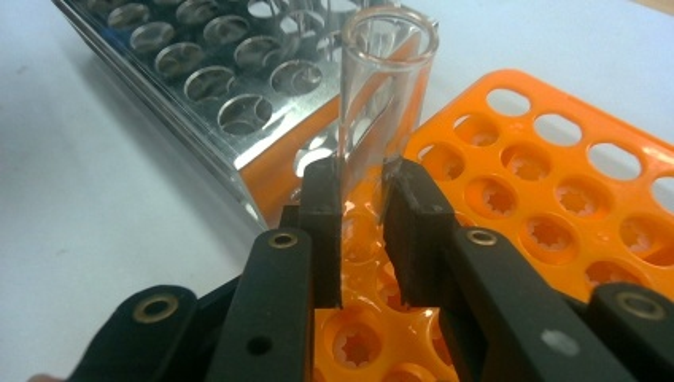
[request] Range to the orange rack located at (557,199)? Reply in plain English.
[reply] 11.9 centimeters, roughly.
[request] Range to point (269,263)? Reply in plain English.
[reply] 6.7 centimeters, roughly.
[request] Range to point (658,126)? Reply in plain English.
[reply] 19.0 centimeters, roughly.
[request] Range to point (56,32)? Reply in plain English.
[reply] 29.0 centimeters, roughly.
